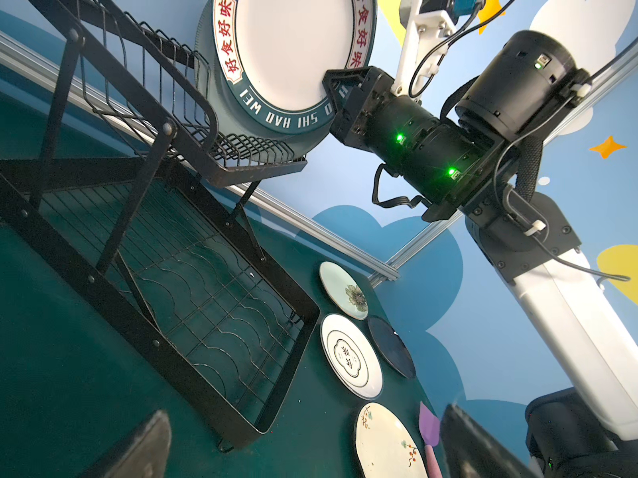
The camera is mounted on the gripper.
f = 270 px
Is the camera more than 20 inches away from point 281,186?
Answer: yes
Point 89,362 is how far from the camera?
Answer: 10.4 inches
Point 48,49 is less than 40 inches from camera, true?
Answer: yes
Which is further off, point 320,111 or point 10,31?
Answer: point 10,31
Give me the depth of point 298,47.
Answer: 13.0 inches
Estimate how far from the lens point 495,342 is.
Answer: 30.4 inches
